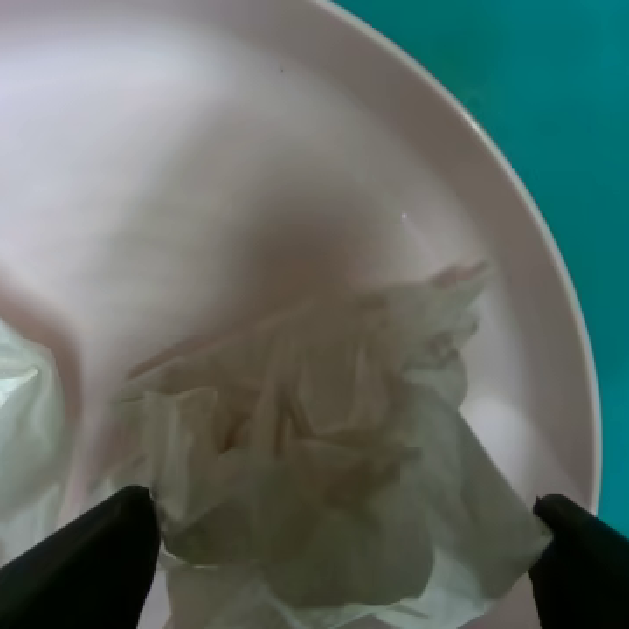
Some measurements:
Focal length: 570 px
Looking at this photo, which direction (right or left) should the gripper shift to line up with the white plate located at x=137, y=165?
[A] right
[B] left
B
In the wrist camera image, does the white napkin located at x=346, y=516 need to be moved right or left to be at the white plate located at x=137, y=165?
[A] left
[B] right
A
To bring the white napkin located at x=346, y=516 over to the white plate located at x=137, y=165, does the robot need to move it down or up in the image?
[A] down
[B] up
B
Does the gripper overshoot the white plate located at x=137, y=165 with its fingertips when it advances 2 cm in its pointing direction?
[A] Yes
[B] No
B
